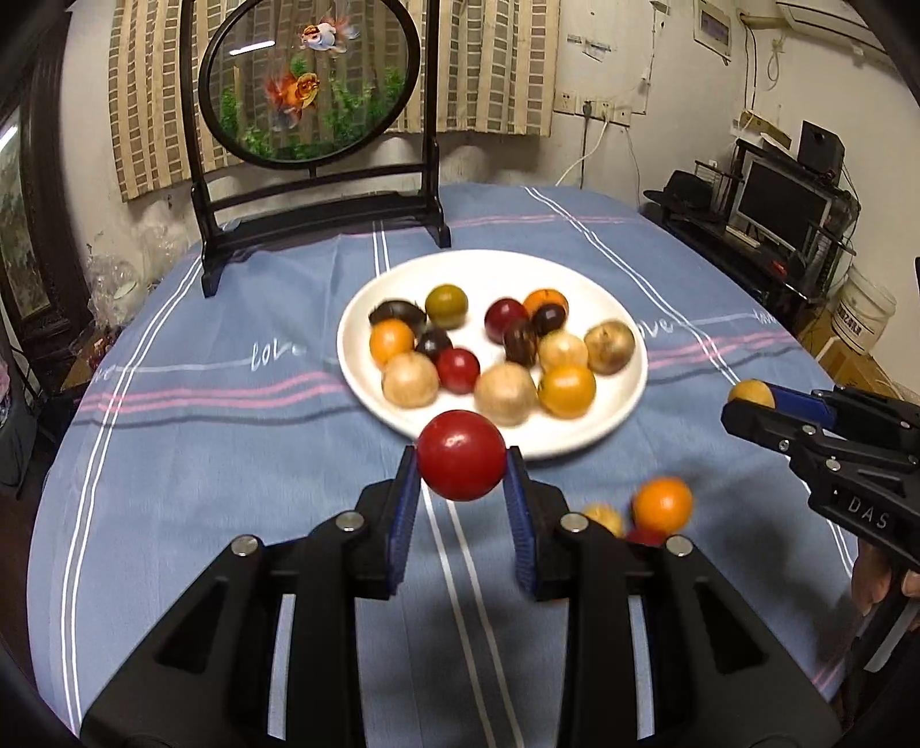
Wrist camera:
What's the minimum gripper opening that fits around the red tomato at x=461, y=450 in mm? A rough figure will do. Return JSON. Answer: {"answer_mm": 28}
Between the blue cloth and the white oval plate, which is at greater depth? Return JSON. Answer: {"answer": "white oval plate"}
distance from camera to the red tomato at x=461, y=450 in mm? A rough figure will do. Return JSON. Answer: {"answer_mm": 106}
